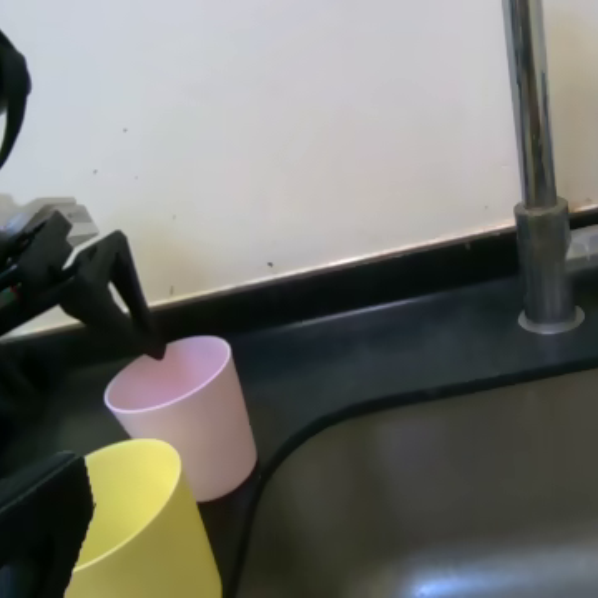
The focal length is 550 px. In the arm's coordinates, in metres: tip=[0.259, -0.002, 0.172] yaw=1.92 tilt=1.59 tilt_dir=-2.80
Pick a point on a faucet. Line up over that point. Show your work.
Faucet: pixel (535, 166)
Where the gripper would land: below the picture
Gap right in the picture ≈ 0.115 m
Gap up in the picture ≈ 0.323 m
Picture right, in the arm's axes = (cos(yaw), sin(yaw)) = (cos(1.92), sin(1.92)) = (-0.342, 0.940)
Picture up, in the arm's axes = (-sin(yaw), cos(yaw)) = (-0.940, -0.342)
Move = gap right × picture right + gap up × picture up = 0.115 × (-0.342, 0.940) + 0.323 × (-0.940, -0.342) = (-0.343, -0.002) m
Goal = tip + move = (0.259, -0.002) + (-0.343, -0.002) = (-0.084, -0.004) m
Length of the move = √((-0.343)² + (-0.002)²) = 0.343 m
Lined up already (within 0.02 m)? 0.343 ≥ 0.02, so no
